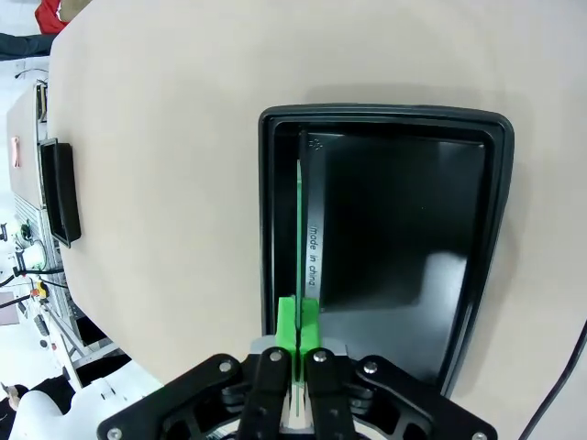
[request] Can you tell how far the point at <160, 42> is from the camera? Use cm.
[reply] 27.3 cm
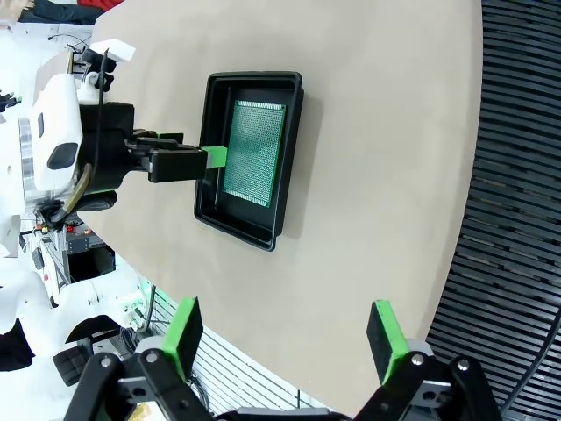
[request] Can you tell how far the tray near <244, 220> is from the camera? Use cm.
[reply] 39.2 cm
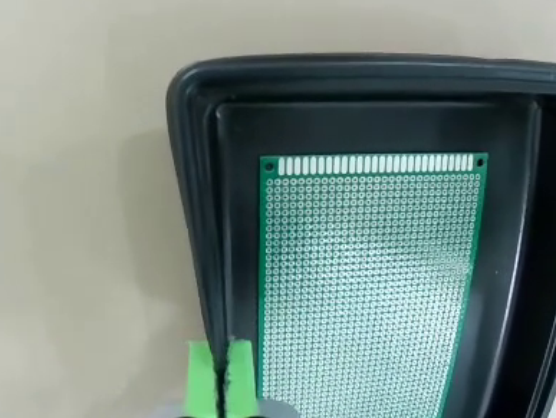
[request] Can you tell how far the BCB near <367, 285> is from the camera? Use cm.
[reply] 17.8 cm
